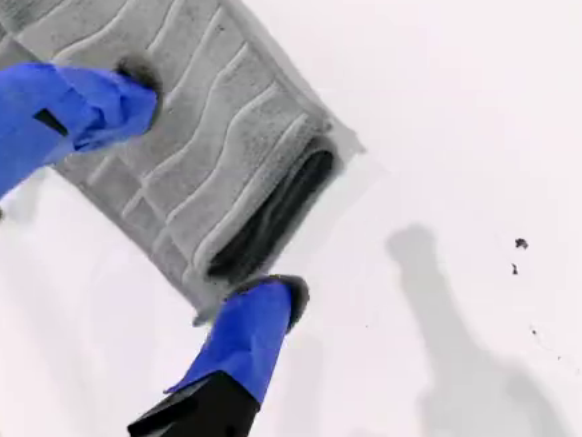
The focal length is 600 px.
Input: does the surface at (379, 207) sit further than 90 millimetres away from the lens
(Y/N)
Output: Y.
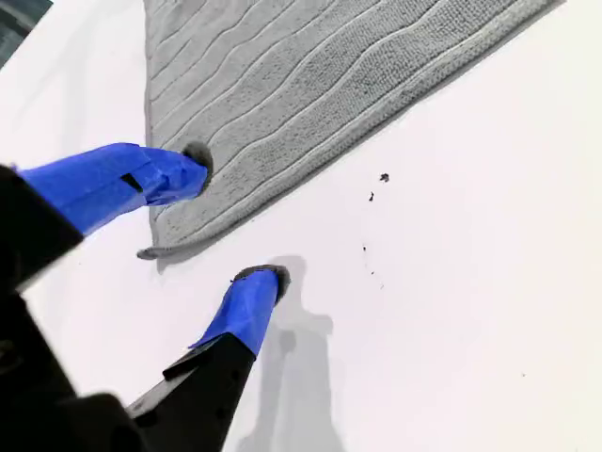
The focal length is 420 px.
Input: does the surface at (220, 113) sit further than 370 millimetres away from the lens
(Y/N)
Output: N.
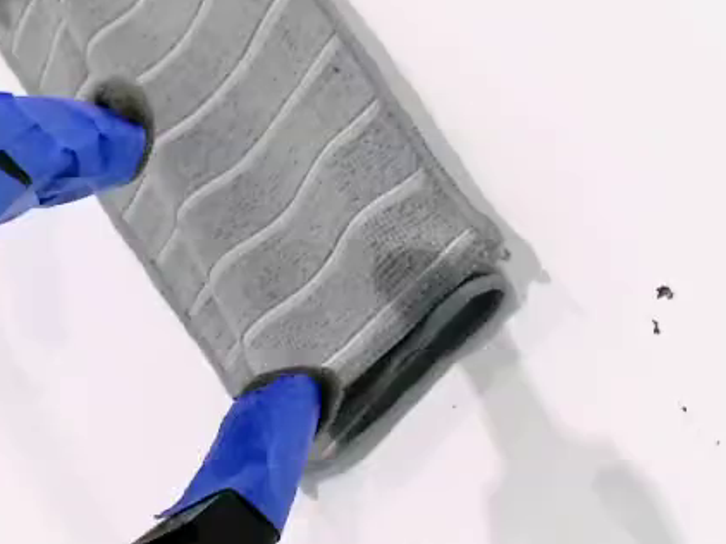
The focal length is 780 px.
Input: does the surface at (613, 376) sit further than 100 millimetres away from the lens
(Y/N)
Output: Y.
